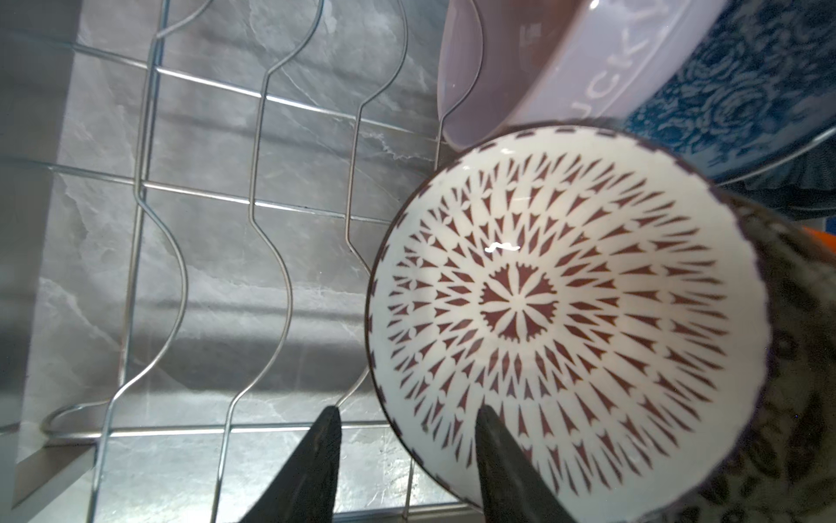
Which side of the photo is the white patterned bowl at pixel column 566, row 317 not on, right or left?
left
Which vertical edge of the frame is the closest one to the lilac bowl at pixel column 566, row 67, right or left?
right
